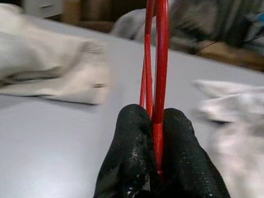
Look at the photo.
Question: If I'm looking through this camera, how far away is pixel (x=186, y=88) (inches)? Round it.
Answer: Around 20 inches.

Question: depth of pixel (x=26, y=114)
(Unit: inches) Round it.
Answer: Depth: 13 inches.

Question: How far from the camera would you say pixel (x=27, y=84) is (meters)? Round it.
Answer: The depth is 0.40 meters.

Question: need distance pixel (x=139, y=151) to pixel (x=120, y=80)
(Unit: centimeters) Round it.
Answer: I'd say 43 centimeters.

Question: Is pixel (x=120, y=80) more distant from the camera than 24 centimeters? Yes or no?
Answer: Yes

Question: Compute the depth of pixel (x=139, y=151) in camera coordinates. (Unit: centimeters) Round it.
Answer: I'd say 6 centimeters.

